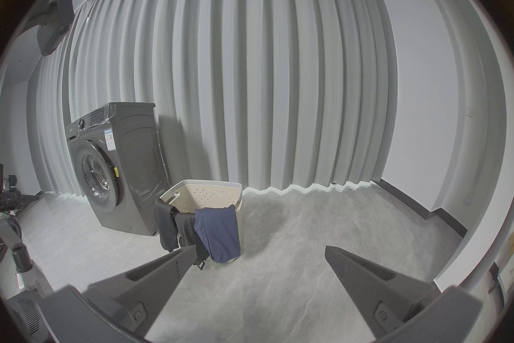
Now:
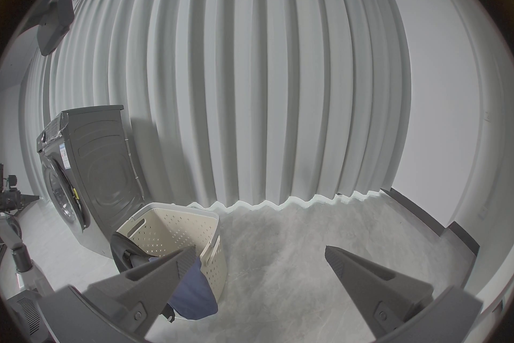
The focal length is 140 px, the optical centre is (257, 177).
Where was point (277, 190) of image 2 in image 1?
[280, 178]
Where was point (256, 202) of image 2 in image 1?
[263, 187]
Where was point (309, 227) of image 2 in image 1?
[307, 207]
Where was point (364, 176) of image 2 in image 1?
[355, 168]
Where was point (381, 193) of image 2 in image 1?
[372, 183]
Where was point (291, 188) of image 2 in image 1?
[292, 177]
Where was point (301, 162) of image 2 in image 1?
[300, 155]
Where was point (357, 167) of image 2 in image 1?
[348, 160]
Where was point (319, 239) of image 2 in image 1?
[315, 215]
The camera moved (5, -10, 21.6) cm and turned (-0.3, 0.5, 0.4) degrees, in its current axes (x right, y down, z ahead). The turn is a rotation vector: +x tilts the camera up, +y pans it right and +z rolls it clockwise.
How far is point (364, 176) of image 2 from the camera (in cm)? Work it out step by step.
In image 1: (355, 168)
Lens distortion: too large to triangulate
Depth ≈ 107.4 cm
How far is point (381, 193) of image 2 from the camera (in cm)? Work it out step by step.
In image 1: (372, 183)
Lens distortion: too large to triangulate
Depth ≈ 119.1 cm
